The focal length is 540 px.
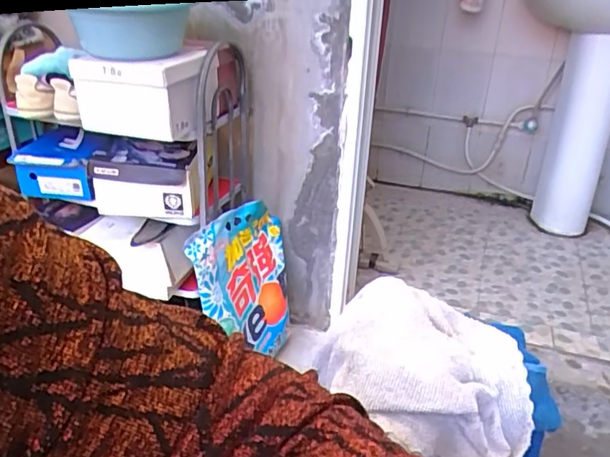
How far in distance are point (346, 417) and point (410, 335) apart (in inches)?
5.32

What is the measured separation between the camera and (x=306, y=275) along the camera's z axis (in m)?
1.490

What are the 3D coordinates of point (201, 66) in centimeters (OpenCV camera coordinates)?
(-20.7, -32.6, 109.3)

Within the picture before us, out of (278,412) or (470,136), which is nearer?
(278,412)

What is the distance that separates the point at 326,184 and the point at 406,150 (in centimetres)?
127.9

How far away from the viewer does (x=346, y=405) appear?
0.253 m

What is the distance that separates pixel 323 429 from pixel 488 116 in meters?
2.250

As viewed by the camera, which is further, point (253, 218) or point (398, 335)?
point (253, 218)

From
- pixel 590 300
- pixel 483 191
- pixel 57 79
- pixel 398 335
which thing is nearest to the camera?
pixel 398 335

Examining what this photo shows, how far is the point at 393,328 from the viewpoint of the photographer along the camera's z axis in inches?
14.74

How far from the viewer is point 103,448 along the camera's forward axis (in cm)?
19.4

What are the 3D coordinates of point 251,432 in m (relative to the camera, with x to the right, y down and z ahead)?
(-0.022, 0.085, 0.227)

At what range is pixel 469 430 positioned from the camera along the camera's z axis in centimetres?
35.1

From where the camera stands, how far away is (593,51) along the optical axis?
174.1 centimetres

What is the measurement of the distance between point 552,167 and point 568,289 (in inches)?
22.30

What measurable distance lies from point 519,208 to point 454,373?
2127 mm

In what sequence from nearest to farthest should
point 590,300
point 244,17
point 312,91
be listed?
point 244,17
point 312,91
point 590,300

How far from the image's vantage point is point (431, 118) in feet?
8.642

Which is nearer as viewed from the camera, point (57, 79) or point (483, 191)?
point (57, 79)

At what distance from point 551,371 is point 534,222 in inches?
72.22

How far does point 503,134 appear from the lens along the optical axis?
2245 millimetres

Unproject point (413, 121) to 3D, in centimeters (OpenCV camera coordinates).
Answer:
(56.1, -55.3, 281.6)

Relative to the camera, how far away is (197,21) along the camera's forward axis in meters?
1.329
